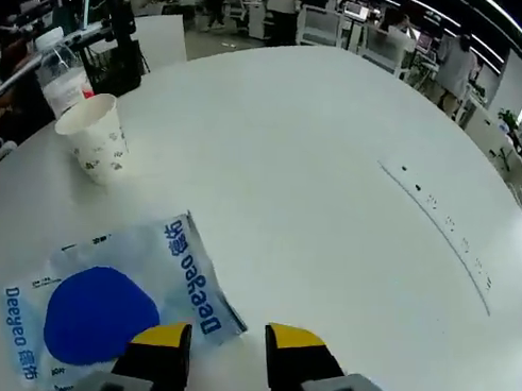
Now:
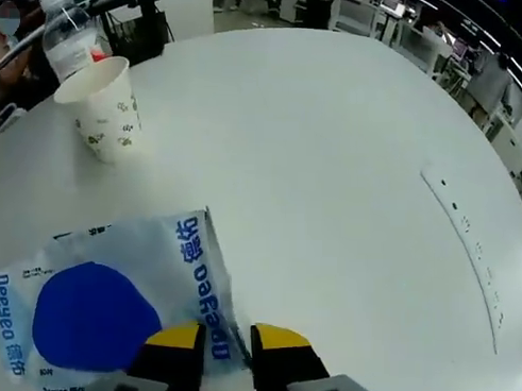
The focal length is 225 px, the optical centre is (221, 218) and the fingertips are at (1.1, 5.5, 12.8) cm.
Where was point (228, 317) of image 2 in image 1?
[211, 294]
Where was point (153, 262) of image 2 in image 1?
[147, 260]
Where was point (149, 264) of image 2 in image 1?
[144, 261]
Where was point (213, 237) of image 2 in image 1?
[195, 233]
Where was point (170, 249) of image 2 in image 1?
[161, 247]
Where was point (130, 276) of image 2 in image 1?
[129, 275]
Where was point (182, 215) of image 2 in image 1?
[168, 219]
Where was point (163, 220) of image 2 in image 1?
[153, 225]
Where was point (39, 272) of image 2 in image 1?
[49, 281]
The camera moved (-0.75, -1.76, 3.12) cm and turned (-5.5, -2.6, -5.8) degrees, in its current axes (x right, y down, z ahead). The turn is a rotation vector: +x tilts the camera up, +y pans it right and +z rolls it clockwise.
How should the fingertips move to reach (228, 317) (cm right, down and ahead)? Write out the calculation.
In image 1: (211, 294)
Lens distortion: small
Without the rotation = (211, 294) rotated by (5.5, 2.6, 5.8) degrees = (215, 270)
Disparity in y = 270 − 317 = -47 px
Pixels from centre = 270 − 218 = 52 px
Depth = (focal length × move down − pixels from centre × move ahead) / disparity = (225 × (-1.76) − 52 × 3.12) / (-47) = (-396 − 162.24) / (-47) = -558.24 / (-47) = 11.9 cm
Right of the camera ≈ 0.3 cm
Down from the camera ≈ 5.6 cm
Offset = (right, down, depth) − fingertips = (0.3, 5.6, 11.9) − (1.1, 5.5, 12.8) = (-0.8, 0.1, -0.9) cm
Would the fingertips close on that exact spot? yes
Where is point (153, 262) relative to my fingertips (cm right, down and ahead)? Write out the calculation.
In image 1: (147, 260)
Lens distortion: small
Without the rotation = (147, 260) rotated by (5.5, 2.6, 5.8) degrees = (156, 231)
Disparity in y = 231 − 262 = -31 px
Pixels from centre = 231 − 218 = 13 px
Depth = (focal length × move down − pixels from centre × move ahead) / disparity = (225 × (-1.76) − 13 × 3.12) / (-31) = (-396 − 40.56) / (-31) = -436.56 / (-31) = 14.1 cm
Right of the camera ≈ -4.5 cm
Down from the camera ≈ 2.9 cm
Offset = (right, down, depth) − fingertips = (-4.5, 2.9, 14.1) − (1.1, 5.5, 12.8) = (-5.6, -2.6, 1.3) cm
Would the fingertips close on that exact spot? no
